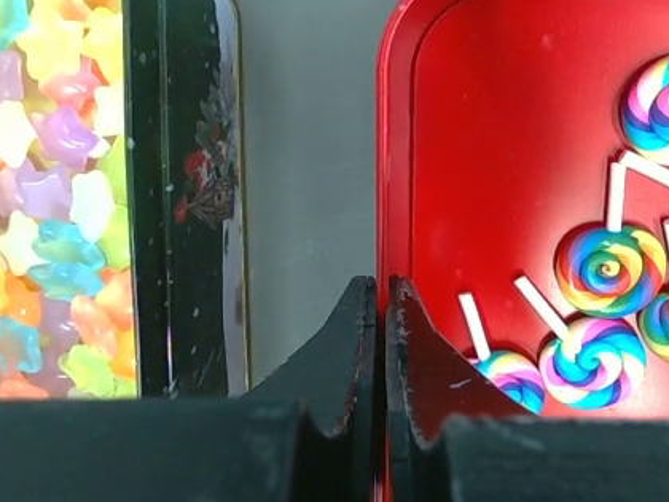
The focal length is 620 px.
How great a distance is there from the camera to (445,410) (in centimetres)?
7.5

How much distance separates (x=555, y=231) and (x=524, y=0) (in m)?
0.06

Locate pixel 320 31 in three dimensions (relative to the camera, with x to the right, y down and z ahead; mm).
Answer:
(-4, -64, 178)

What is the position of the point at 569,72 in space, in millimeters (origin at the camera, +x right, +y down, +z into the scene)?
(60, -46, 153)

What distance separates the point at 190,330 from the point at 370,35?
0.314 feet

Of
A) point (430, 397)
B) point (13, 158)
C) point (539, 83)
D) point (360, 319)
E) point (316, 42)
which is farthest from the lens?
point (13, 158)

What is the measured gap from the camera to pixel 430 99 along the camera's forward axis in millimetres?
161

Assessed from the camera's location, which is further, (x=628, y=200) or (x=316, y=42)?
(x=316, y=42)

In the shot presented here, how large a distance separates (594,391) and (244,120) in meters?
0.13

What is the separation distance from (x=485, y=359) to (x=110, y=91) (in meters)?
0.13

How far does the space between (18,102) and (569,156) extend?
0.17 meters

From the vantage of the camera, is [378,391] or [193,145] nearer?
[378,391]

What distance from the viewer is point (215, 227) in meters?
0.18

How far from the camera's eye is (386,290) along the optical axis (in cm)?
13.3

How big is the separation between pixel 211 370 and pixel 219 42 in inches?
3.66

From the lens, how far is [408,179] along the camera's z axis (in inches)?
6.50

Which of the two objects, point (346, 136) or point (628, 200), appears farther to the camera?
point (346, 136)

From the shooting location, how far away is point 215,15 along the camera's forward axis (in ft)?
0.56

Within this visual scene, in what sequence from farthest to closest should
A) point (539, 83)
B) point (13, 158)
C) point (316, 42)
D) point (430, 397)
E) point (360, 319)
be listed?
1. point (13, 158)
2. point (316, 42)
3. point (539, 83)
4. point (360, 319)
5. point (430, 397)

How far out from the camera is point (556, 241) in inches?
6.51

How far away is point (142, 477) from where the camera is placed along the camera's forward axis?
0.03m

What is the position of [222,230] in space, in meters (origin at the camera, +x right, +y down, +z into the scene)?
(-0.032, -0.006, 0.183)

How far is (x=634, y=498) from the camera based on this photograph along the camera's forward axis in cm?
3.0
